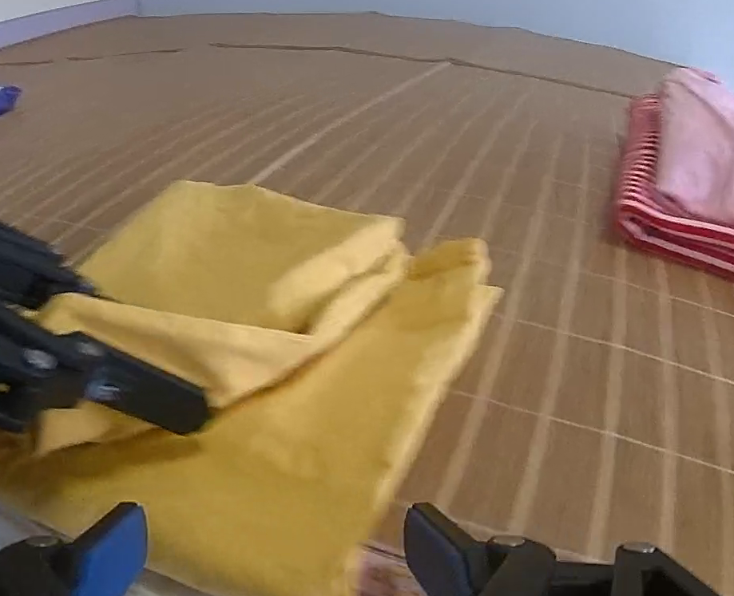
hey which is further back, pixel <635, 412> or pixel <462, 69>
[a] pixel <462, 69> [b] pixel <635, 412>
a

Of pixel <363, 532> and pixel <466, 310>, which one is farther from the camera?
[a] pixel <363, 532> [b] pixel <466, 310>
b

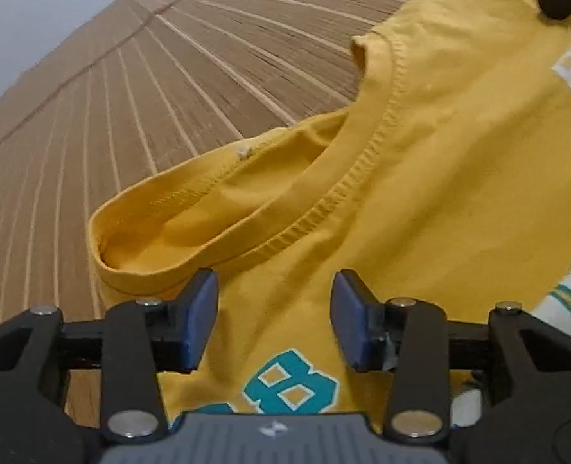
hey which is further back, pixel <341, 440> or pixel <205, 7>
[a] pixel <205, 7> [b] pixel <341, 440>
a

Of pixel <325, 223> and pixel <529, 155>, which one is farther from the camera?
[a] pixel <325, 223> [b] pixel <529, 155>
a

